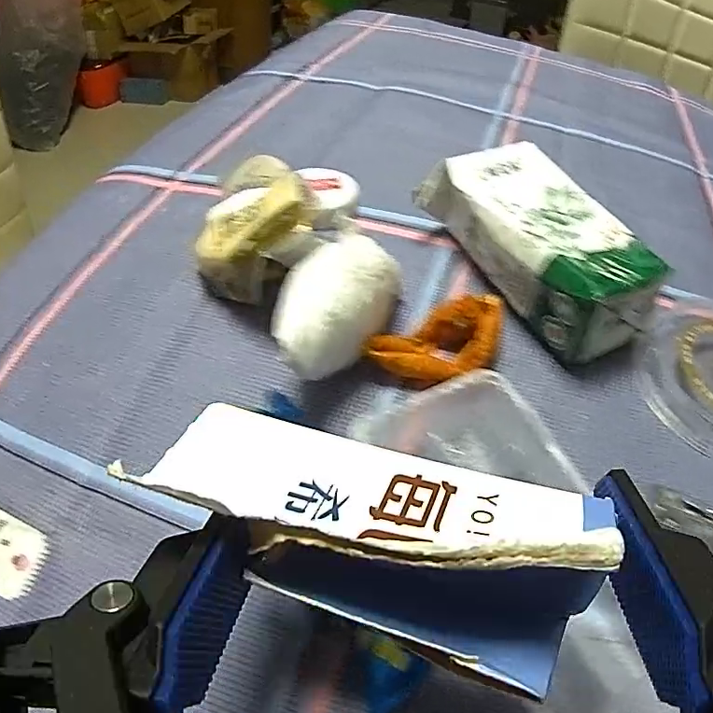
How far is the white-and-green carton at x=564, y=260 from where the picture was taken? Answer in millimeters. 209 millimeters
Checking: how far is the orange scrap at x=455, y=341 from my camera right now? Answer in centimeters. 21.7 centimeters
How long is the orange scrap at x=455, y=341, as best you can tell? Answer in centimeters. 4.8 centimeters
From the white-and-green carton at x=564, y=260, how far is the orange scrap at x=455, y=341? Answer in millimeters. 51 millimeters
